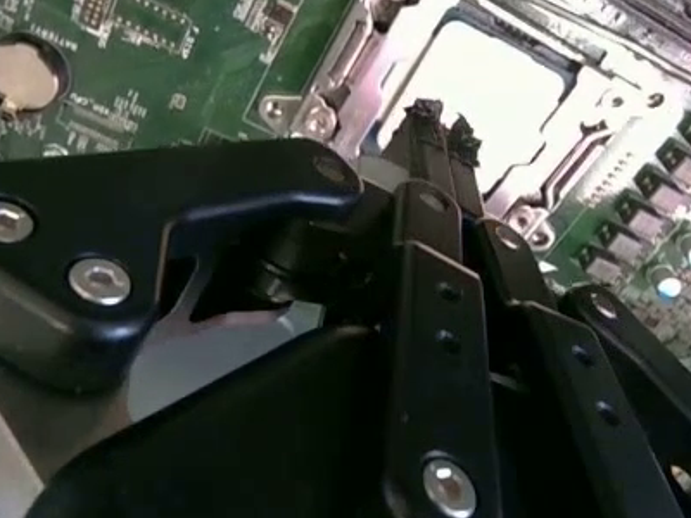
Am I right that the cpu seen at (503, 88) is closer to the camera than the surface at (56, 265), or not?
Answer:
Nope.
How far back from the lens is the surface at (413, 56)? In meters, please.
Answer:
The surface at (413, 56) has a depth from the camera of 0.177 meters.
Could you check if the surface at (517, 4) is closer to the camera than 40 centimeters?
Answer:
Yep.
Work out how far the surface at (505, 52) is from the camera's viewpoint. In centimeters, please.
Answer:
In camera coordinates, the surface at (505, 52) has a depth of 17.5 centimeters.
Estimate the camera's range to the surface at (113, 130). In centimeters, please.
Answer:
The camera is separated from the surface at (113, 130) by 20.3 centimeters.
